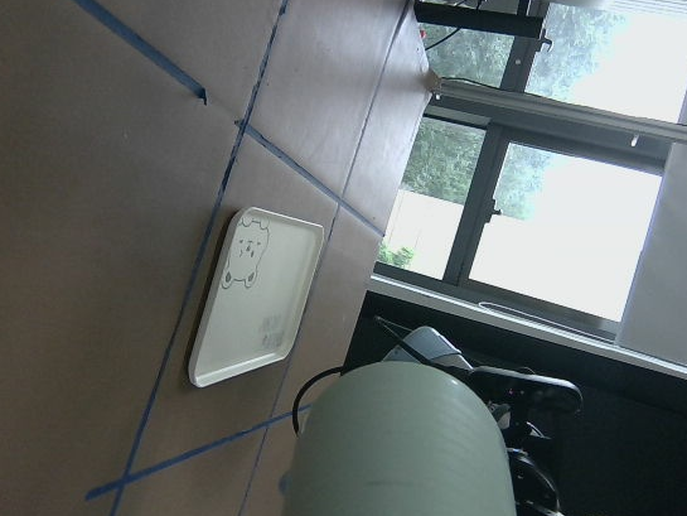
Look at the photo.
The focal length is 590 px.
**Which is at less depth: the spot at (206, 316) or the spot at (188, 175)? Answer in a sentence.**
The spot at (188, 175) is closer to the camera.

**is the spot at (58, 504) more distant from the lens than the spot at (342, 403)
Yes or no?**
yes

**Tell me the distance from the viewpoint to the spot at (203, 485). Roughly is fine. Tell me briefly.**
About 81 centimeters from the camera.

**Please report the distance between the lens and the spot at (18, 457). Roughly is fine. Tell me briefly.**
46 centimeters, roughly.

